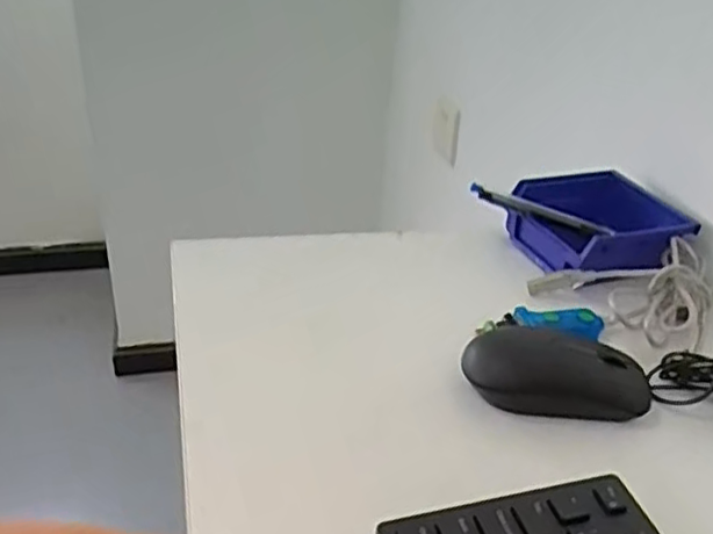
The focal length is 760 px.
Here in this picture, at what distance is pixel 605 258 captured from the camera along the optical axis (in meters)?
0.548

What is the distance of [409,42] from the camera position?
1.090 m

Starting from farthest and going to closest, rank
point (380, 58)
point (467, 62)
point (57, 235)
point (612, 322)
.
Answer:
point (57, 235) → point (380, 58) → point (467, 62) → point (612, 322)

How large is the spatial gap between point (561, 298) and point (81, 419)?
4.582 ft

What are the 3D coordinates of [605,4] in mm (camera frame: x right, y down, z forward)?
(339, -357, 1033)

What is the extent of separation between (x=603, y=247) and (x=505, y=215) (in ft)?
0.308

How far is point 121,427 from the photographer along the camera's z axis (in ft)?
5.500

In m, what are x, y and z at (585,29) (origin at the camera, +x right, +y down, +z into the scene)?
(0.317, -0.328, 1.049)

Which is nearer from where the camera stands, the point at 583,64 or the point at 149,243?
the point at 583,64

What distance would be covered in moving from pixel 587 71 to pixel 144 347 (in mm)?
977

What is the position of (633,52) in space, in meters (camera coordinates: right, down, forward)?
(0.386, -0.299, 1.060)

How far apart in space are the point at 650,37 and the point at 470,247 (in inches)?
23.59

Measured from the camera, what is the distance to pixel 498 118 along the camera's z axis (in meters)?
1.092

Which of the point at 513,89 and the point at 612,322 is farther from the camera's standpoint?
the point at 513,89

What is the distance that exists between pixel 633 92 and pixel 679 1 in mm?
130

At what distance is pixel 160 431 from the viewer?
65.28 inches

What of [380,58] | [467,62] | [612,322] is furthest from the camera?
[380,58]

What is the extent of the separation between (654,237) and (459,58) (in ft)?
1.817

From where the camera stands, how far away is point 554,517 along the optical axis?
35.6 centimetres

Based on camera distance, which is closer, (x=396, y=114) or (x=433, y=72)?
(x=433, y=72)

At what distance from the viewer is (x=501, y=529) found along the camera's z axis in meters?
0.348

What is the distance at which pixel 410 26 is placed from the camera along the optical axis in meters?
1.071

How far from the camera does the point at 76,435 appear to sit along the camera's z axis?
169.9cm
